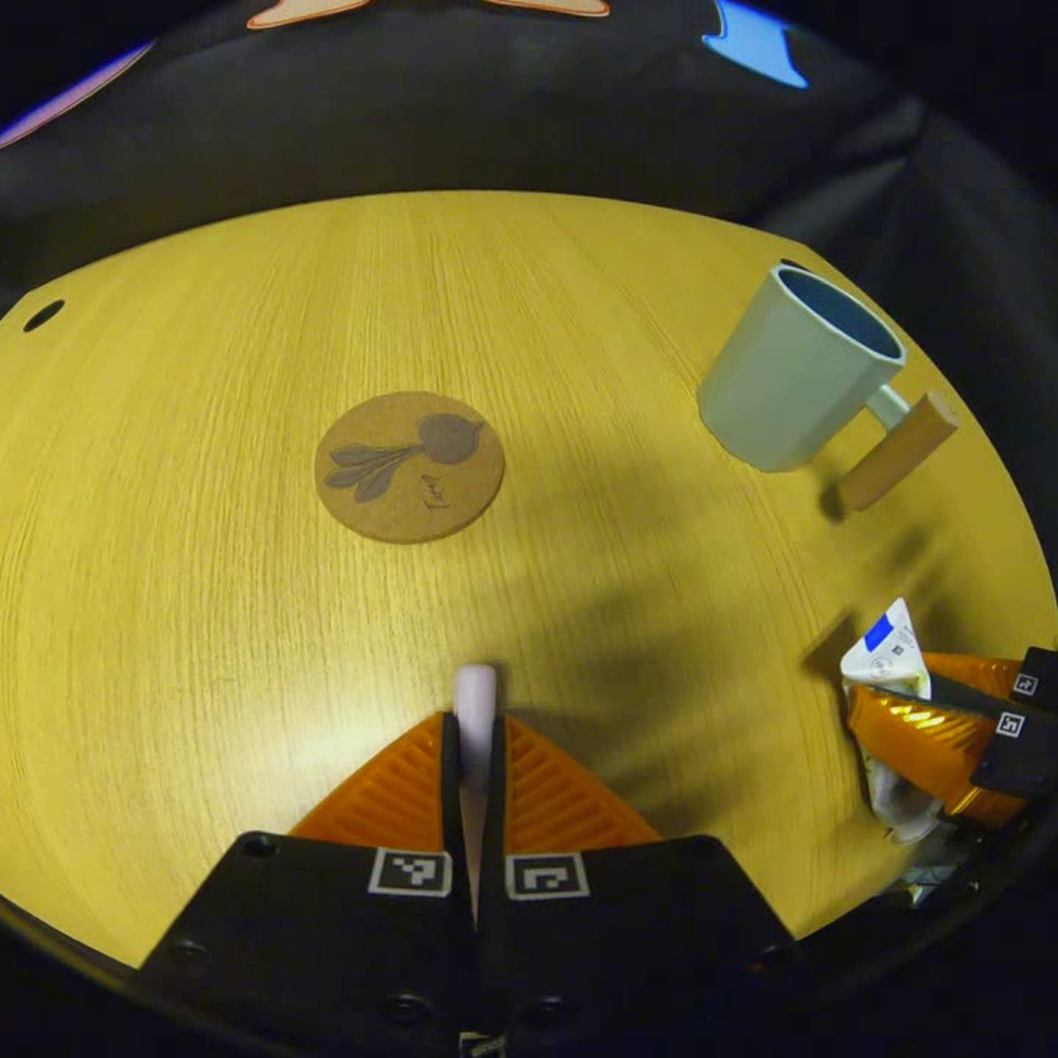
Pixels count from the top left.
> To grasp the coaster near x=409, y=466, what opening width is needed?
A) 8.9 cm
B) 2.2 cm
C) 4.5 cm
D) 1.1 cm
A) 8.9 cm
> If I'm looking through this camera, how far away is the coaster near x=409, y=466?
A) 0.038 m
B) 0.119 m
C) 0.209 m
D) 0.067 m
C) 0.209 m
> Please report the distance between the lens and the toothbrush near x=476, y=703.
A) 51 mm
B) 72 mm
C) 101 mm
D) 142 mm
D) 142 mm
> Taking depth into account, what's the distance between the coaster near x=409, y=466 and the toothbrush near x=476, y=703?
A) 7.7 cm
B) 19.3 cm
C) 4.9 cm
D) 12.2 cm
D) 12.2 cm
